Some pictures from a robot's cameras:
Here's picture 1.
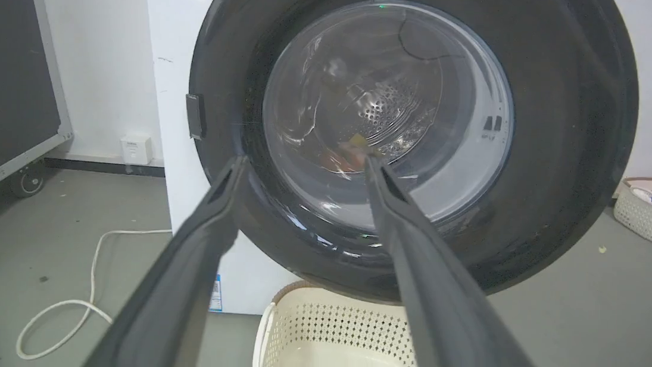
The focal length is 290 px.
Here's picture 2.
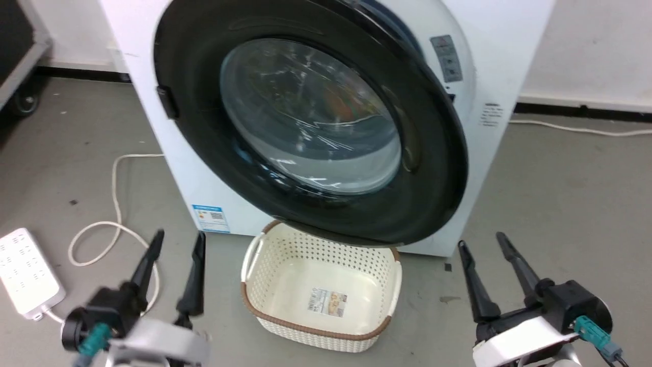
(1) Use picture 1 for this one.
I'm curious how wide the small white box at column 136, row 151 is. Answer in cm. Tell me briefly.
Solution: It measures about 11.0 centimetres.
